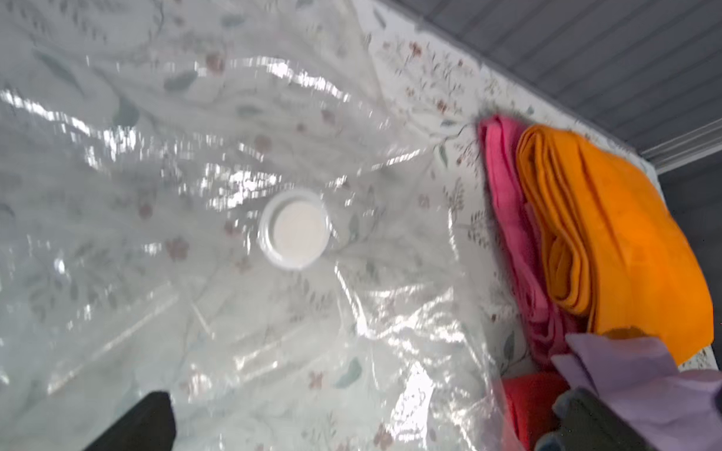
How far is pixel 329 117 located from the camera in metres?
0.37

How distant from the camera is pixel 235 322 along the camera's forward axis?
0.912 feet

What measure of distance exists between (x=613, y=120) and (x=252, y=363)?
2.450 feet

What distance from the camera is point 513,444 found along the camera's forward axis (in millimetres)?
350

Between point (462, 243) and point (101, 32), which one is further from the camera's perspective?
point (462, 243)

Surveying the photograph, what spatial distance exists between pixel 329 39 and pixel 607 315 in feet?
1.26

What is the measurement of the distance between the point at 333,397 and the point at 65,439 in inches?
6.21

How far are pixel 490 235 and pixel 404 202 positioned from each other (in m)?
0.12

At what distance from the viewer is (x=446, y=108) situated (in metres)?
0.47

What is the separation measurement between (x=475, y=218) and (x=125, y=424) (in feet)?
1.32

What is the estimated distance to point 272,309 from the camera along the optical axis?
294mm

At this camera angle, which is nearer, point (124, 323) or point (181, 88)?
point (124, 323)

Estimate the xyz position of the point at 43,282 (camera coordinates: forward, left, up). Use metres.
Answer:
(0.229, 0.179, -0.029)

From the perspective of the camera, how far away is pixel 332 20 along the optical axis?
41.0 centimetres

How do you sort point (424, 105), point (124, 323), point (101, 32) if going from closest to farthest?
point (124, 323) → point (101, 32) → point (424, 105)

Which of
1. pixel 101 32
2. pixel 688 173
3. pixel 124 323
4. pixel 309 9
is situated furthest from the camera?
pixel 688 173

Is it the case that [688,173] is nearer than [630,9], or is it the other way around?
[630,9]

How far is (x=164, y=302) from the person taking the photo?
25.9cm

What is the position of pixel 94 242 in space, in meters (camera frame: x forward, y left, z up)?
(0.247, 0.163, -0.009)

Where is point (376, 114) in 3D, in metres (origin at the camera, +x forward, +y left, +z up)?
(0.405, -0.016, 0.110)

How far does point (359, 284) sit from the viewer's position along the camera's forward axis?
1.112ft

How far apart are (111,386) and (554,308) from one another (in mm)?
388

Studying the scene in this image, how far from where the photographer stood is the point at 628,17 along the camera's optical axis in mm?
514
